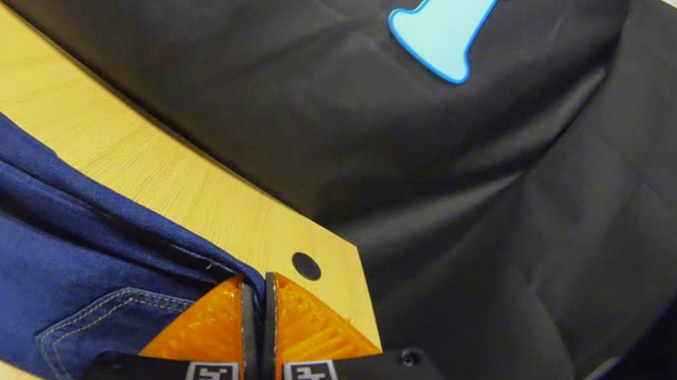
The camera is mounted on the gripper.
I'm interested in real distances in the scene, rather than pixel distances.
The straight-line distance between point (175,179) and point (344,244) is 34.9 centimetres.
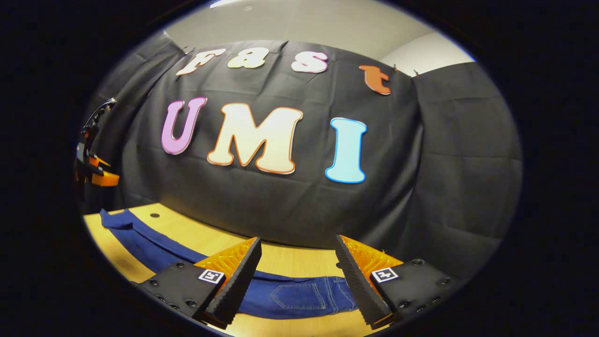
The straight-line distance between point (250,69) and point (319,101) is 42.4 centimetres.
